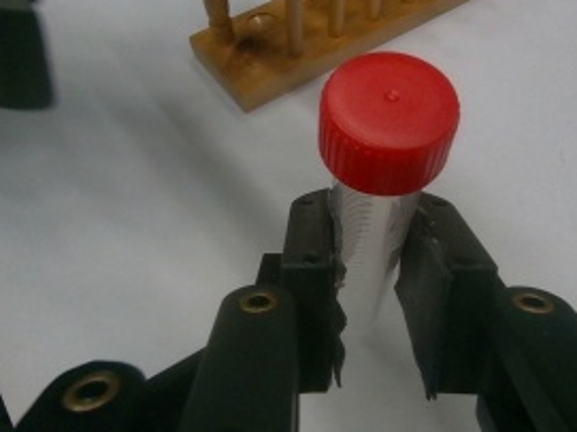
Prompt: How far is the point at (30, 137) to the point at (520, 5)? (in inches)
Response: The vector from the point at (30, 137) to the point at (520, 5) has a length of 13.1 inches.

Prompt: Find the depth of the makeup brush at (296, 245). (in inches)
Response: I can't answer that: there isn't a makeup brush in the photo.

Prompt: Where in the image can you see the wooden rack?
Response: (341, 24)

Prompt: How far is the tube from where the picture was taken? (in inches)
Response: In this image, the depth of the tube is roughly 3.3 inches.

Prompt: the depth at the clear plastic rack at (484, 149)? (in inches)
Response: The camera can't see the clear plastic rack from here.

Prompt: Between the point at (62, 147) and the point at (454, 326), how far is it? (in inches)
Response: A string stretched from the point at (454, 326) to the point at (62, 147) would measure 10.1 inches.

